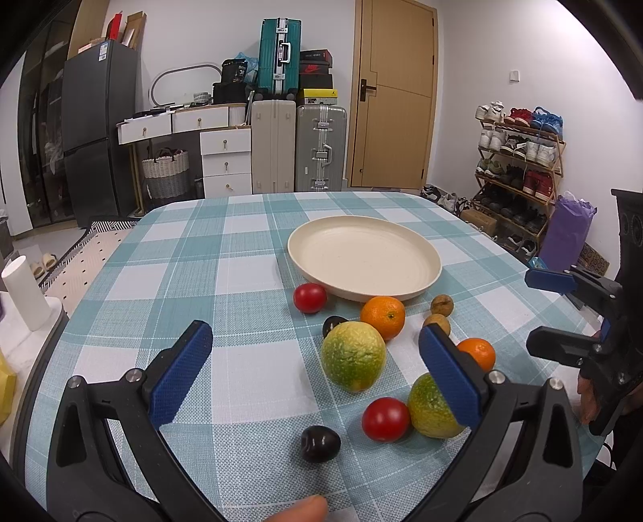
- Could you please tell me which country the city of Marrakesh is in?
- Marrakesh is in Morocco.
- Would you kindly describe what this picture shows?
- Black gripper jaws reach over a table with a blue and white checked cloth, where a cream plate and assorted fruit and tomatoes sit, with suitcases, a wooden door and a shoe rack in the background.
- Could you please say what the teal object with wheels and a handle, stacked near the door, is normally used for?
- Carrying belongings when travelling
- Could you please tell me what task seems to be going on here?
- Sorting or picking up fruit
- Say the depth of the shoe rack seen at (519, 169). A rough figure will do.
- 119 cm
